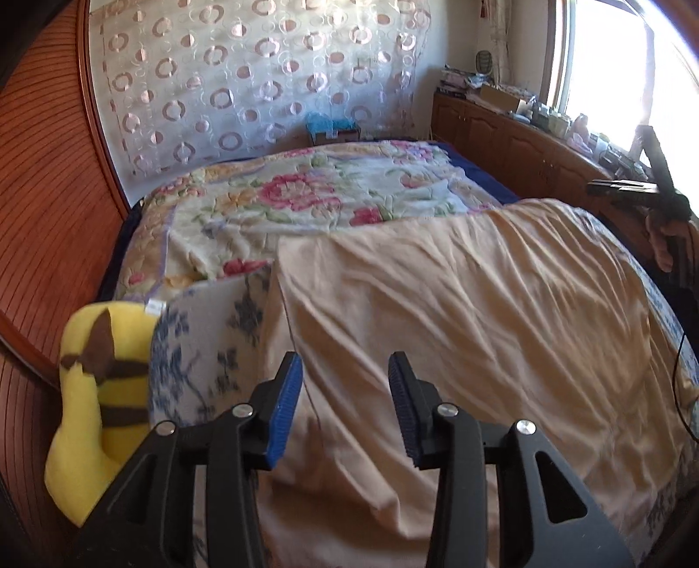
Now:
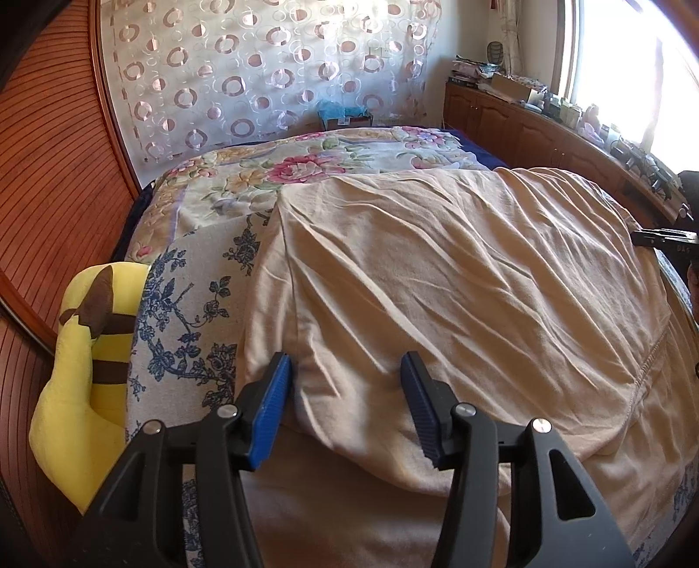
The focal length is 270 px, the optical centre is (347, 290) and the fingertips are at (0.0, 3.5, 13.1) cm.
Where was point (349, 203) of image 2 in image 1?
[347, 273]
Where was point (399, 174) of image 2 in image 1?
[394, 229]
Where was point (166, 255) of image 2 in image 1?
[167, 315]
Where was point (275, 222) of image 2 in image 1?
[276, 295]
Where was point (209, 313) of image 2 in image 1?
[221, 388]
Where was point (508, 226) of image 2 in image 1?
[498, 289]
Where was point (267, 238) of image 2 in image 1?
[270, 315]
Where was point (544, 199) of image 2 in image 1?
[534, 243]
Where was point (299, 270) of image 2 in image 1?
[304, 353]
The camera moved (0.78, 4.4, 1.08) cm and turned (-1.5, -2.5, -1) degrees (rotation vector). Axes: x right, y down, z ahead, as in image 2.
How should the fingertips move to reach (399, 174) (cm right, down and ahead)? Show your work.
In image 1: (394, 229)
Lens distortion: too large to triangulate
Depth ≈ 21.1 cm
Right of the camera ≈ 4.4 cm
Down from the camera ≈ -9.9 cm
Offset = (right, down, depth) − fingertips = (4.4, -9.9, 21.1) − (0.0, 3.5, 13.1) = (4.4, -13.4, 8.0) cm
Between the fingers? no
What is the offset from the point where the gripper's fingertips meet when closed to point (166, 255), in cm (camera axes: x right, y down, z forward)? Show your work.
In image 1: (167, 315)
Lens distortion: too large to triangulate
Depth ≈ 18.7 cm
Right of the camera ≈ -15.1 cm
Down from the camera ≈ -2.9 cm
Offset = (right, down, depth) − fingertips = (-15.1, -2.9, 18.7) − (0.0, 3.5, 13.1) = (-15.1, -6.4, 5.6) cm
Between the fingers? no
